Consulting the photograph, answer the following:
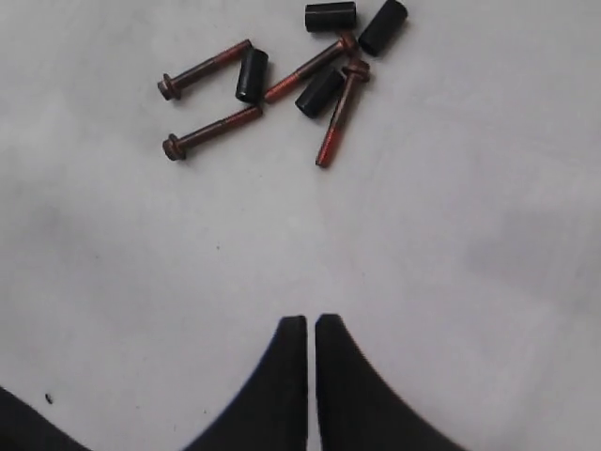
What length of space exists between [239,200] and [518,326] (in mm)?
190

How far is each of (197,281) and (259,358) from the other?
0.07m

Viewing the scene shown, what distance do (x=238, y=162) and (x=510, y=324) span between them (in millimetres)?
199

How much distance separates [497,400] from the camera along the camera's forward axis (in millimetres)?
269

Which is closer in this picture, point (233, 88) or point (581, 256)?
point (581, 256)

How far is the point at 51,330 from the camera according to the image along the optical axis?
33.5 centimetres

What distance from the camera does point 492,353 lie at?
0.27 metres

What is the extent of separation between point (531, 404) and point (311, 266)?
0.15 meters

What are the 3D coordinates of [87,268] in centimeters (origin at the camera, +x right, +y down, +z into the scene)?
(-15.7, 4.4, 33.4)

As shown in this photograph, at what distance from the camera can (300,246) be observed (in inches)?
11.95

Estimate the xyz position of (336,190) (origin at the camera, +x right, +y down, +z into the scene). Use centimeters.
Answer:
(2.0, -1.1, 30.3)

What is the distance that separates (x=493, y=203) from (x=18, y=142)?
13.65 inches

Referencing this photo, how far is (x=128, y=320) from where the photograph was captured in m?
0.32

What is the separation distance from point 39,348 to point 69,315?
0.03 m

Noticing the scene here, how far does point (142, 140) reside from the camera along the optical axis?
337 millimetres

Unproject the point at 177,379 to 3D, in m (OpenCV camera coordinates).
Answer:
(-0.086, 0.115, 0.311)

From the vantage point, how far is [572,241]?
27.1cm

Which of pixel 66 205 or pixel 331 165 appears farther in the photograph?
pixel 66 205

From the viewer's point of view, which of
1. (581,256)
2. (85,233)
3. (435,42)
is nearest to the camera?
(581,256)

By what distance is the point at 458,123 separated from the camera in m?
0.29

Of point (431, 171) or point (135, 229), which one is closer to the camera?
point (431, 171)

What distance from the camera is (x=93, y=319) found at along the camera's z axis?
0.33 m

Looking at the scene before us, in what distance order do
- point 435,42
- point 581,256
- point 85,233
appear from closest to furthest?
1. point 581,256
2. point 435,42
3. point 85,233
